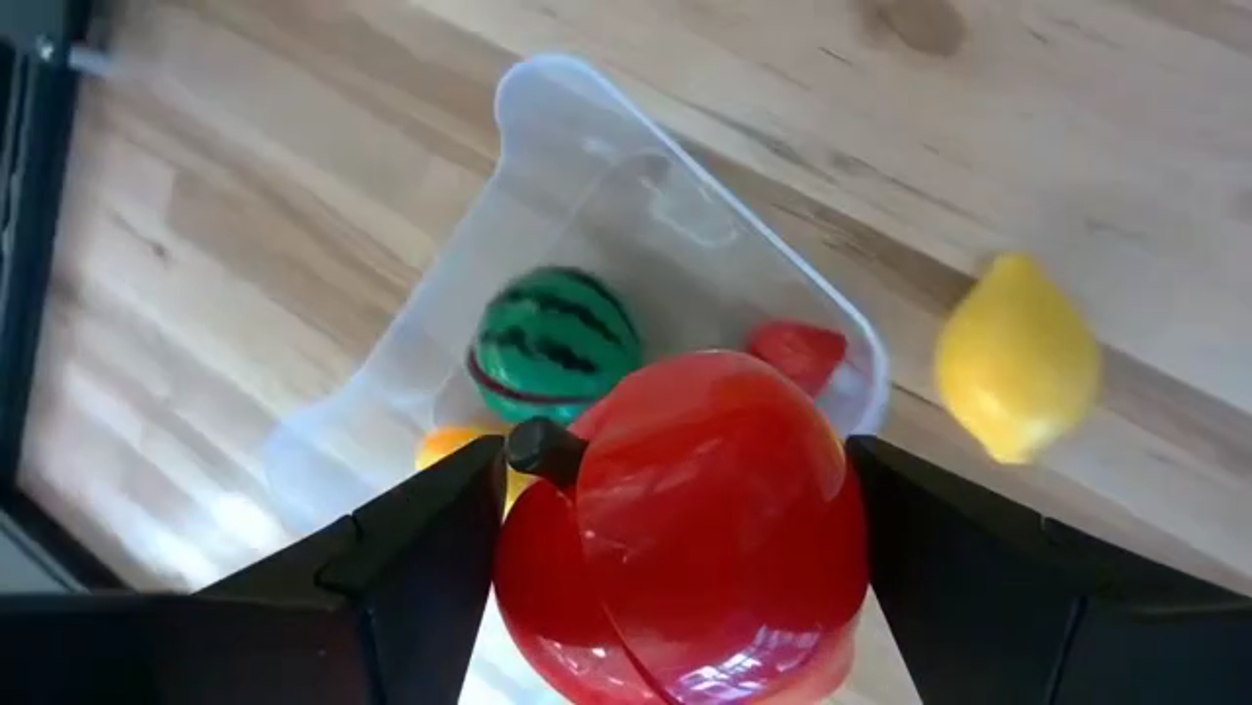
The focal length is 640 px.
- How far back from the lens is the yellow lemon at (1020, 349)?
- 17.8 cm
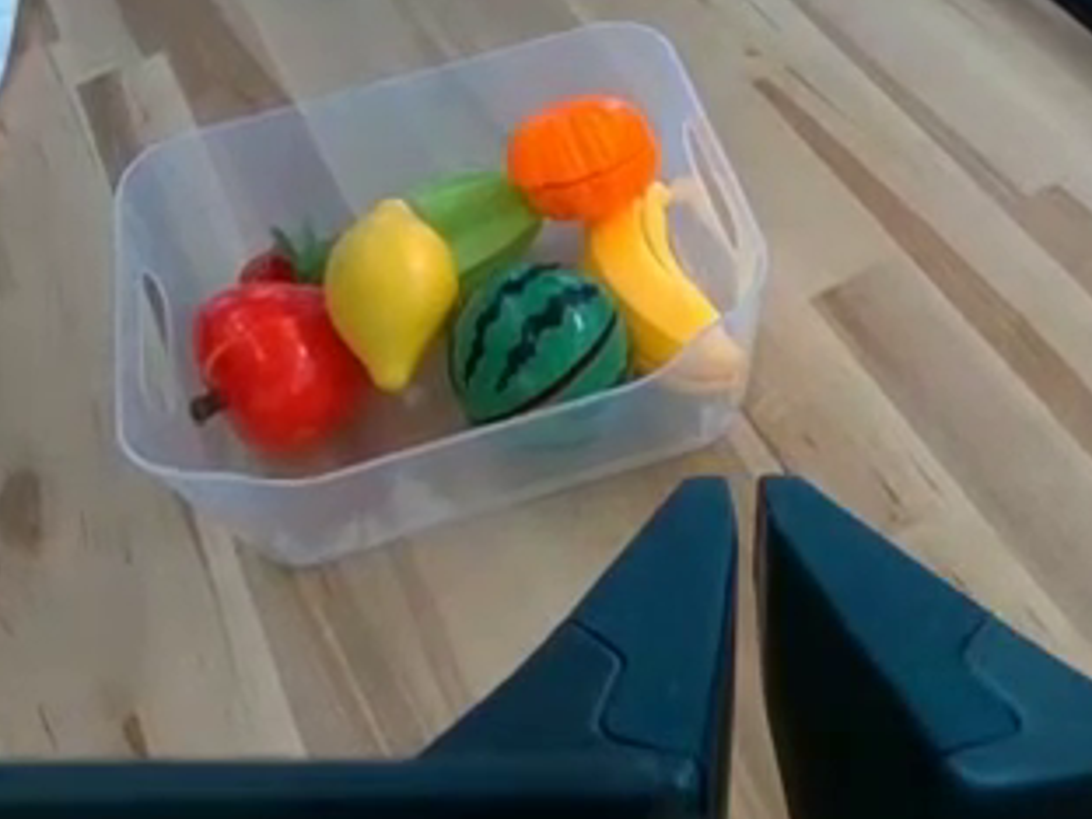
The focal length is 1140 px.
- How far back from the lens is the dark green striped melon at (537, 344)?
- 36.5 cm
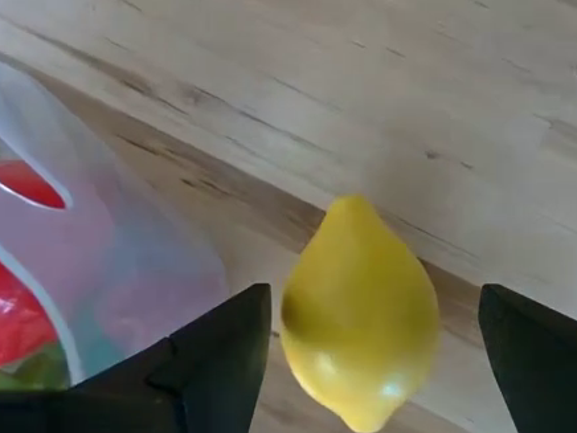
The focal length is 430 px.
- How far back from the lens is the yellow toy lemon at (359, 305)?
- 10.3 cm
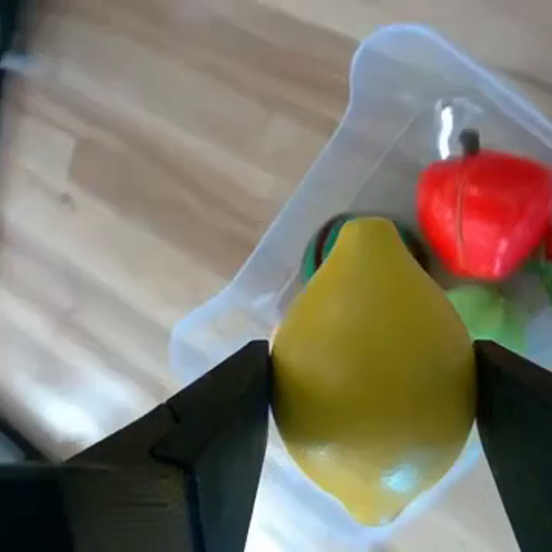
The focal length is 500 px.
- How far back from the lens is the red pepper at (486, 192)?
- 19.6 cm
